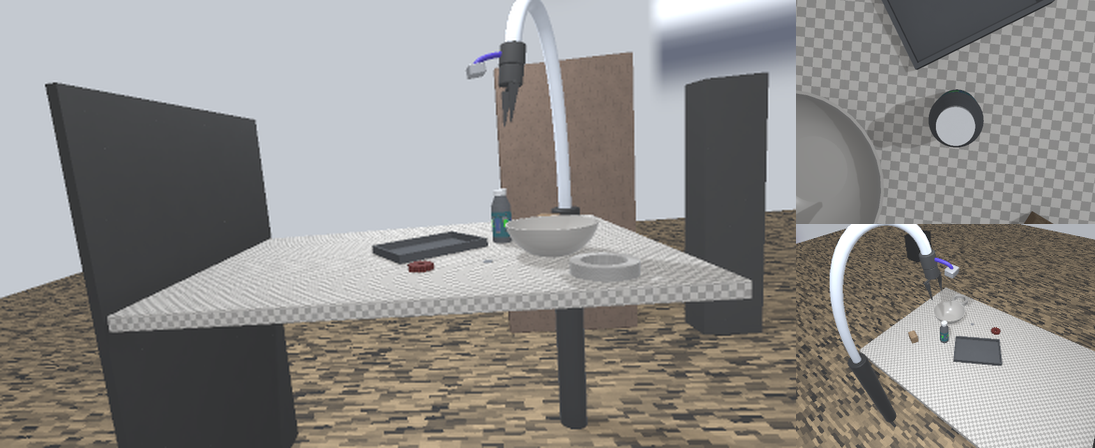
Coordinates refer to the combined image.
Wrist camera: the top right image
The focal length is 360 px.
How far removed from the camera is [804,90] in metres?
0.412

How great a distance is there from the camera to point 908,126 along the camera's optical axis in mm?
411

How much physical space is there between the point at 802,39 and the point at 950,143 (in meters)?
0.235

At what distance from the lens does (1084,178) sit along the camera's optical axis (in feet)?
1.343

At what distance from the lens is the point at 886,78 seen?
1.336 feet

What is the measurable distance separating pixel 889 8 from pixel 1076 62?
209 mm

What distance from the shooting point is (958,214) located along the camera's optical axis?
419 millimetres

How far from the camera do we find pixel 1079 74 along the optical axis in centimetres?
39.9

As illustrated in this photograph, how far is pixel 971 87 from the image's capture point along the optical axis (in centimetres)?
40.4

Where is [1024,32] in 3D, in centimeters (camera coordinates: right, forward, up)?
(8.5, 39.7, 8.6)

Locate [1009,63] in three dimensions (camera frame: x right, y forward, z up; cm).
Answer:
(6.9, 40.0, 5.3)

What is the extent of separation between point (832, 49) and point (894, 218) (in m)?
0.207

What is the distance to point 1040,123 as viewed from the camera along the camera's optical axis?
0.405m
